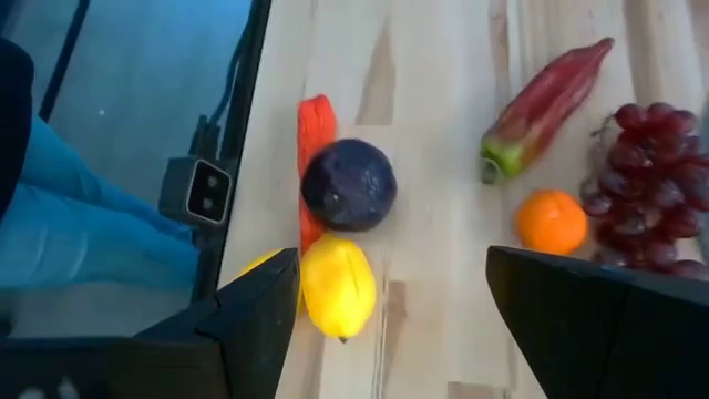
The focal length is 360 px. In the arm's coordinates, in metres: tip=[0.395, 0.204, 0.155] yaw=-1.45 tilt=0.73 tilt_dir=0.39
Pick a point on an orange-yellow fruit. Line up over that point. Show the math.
Orange-yellow fruit: pixel (550, 217)
Going straight down, the gripper lands at: (428, 299)
Error right in the image ≈ 0.080 m
Error up in the image ≈ 0.048 m
Image right, in the arm's axes = (cos(yaw), sin(yaw)) = (cos(-1.45), sin(-1.45)) = (0.121, -0.993)
Image up, in the arm's axes = (-sin(yaw), cos(yaw)) = (0.993, 0.121)
Move = error right × image right + error up × image up = 0.080 × (0.121, -0.993) + 0.048 × (0.993, 0.121) = (0.057, -0.074) m
Goal = tip + move = (0.395, 0.204) + (0.057, -0.074) = (0.452, 0.130) m
Length of the move = √(0.057² + (-0.074)²) = 0.093 m
Lined up already (within 0.02 m)? 0.093 ≥ 0.02, so no
